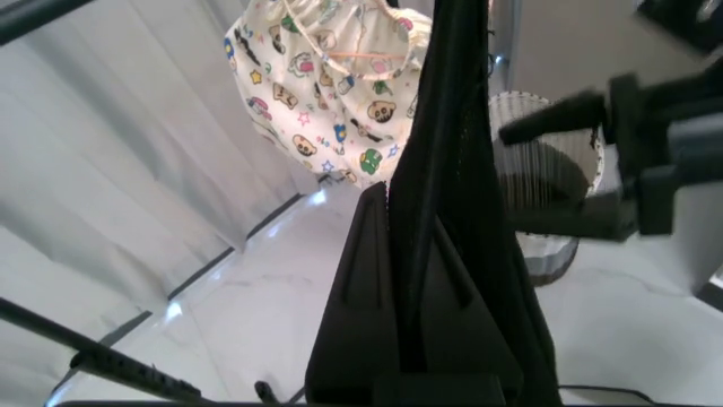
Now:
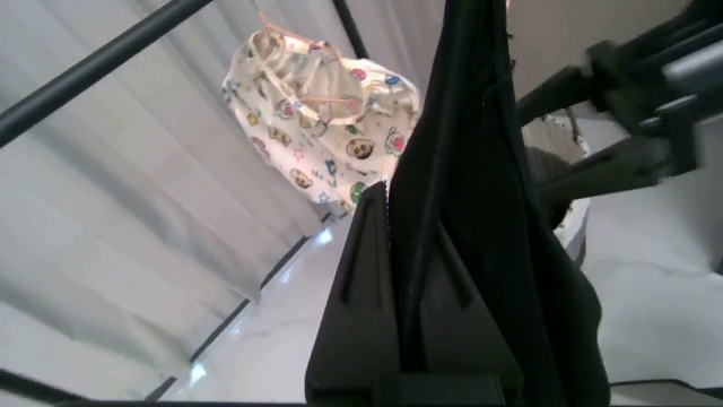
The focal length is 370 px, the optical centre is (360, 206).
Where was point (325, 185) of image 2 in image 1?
[331, 153]
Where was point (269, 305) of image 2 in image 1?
[253, 257]
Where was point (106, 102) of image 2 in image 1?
[111, 19]
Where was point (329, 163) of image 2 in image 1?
[339, 129]
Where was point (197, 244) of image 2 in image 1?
[189, 185]
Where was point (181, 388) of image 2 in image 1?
[156, 323]
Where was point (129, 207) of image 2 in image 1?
[123, 136]
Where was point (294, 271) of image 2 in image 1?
[282, 227]
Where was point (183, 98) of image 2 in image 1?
[194, 30]
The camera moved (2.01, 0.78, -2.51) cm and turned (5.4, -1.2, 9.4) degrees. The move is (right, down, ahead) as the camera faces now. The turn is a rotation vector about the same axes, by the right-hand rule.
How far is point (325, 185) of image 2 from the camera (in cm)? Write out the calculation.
In image 1: (331, 153)
Lens distortion: small
Without the rotation = (331, 153) rotated by (-5.4, 1.2, -9.4) degrees = (334, 193)
Shift in x = 334 - 325 = 9 px, too small to triangulate
Depth ≈ 75.7 cm
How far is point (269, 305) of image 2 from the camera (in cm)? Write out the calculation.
In image 1: (253, 257)
Lens distortion: small
Without the rotation = (253, 257) rotated by (-5.4, 1.2, -9.4) degrees = (272, 309)
Shift in y = 309 - 305 = 4 px, too small to triangulate
Depth ≈ 157.7 cm
